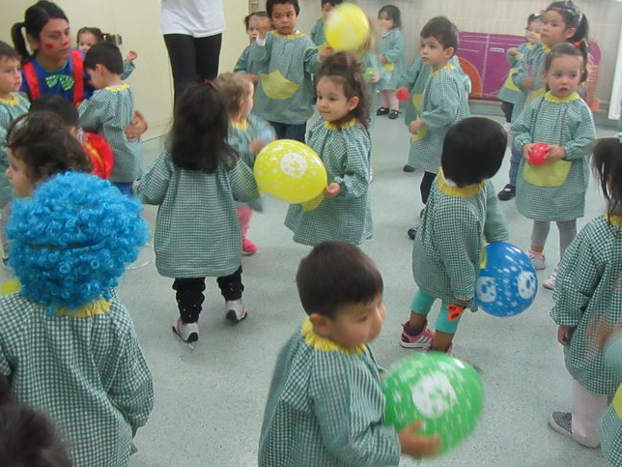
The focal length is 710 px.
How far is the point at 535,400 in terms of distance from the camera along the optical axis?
7.18 feet

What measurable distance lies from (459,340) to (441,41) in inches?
55.0

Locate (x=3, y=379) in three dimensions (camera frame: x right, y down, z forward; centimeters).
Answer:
(-49, 23, 111)

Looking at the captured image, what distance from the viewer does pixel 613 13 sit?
488 centimetres

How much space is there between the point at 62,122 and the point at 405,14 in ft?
13.3

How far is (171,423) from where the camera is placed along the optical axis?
207 cm

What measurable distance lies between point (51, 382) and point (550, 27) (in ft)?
9.55

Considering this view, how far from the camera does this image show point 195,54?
11.7ft

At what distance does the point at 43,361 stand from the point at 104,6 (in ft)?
11.6

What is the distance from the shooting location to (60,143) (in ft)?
6.05

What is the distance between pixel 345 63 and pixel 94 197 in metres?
1.34

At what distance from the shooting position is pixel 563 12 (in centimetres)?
333

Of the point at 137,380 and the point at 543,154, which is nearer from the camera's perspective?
the point at 137,380

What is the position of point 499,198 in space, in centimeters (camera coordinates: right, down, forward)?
(100, -18, 376)

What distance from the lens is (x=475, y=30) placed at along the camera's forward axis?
17.6 ft

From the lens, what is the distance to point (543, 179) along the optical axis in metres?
2.68

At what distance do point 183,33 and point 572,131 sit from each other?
1.90m

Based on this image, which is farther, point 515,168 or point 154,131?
point 154,131

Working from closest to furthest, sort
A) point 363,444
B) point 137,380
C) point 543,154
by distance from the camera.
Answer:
point 363,444 → point 137,380 → point 543,154

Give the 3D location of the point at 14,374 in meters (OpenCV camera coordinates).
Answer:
(-0.53, 0.25, 1.25)

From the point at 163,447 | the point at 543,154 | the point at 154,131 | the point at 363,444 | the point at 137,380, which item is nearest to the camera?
the point at 363,444

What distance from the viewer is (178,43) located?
349 cm
